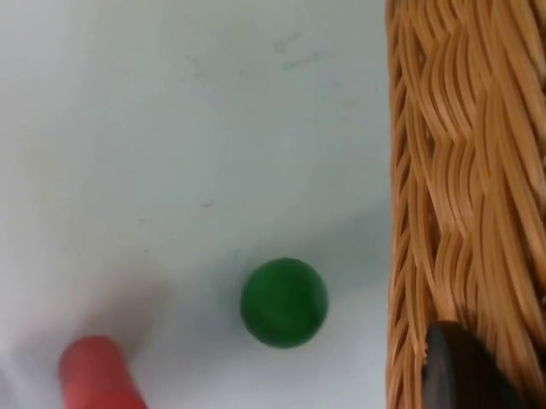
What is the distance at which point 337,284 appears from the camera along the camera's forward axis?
30.3 centimetres

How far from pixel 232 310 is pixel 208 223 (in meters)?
0.049

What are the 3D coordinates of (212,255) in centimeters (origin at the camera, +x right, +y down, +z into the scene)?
(-3.3, 2.1, 26.9)

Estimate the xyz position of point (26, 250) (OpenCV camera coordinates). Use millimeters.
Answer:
(-110, 16, 233)

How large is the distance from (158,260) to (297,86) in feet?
0.386

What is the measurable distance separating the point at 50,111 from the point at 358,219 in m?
0.172

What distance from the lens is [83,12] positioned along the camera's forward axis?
0.772ft

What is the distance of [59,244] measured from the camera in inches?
9.39

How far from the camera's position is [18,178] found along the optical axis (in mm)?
230

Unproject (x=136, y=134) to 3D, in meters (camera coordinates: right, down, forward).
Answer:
(-0.066, -0.038, 0.249)

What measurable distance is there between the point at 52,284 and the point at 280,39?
0.542 feet

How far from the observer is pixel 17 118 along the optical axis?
0.228 meters

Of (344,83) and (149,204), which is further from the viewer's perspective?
(344,83)

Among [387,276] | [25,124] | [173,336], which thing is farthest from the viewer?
[387,276]

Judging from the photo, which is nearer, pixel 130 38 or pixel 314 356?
pixel 130 38

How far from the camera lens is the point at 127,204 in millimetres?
250

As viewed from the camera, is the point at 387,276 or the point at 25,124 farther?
the point at 387,276

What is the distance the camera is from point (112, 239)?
24.8 cm

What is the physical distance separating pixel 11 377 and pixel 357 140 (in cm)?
21.1

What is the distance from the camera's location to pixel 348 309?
30.7cm

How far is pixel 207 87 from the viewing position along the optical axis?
26.2 centimetres

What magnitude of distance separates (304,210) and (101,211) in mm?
108

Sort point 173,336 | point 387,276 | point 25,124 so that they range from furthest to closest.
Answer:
point 387,276 > point 173,336 > point 25,124
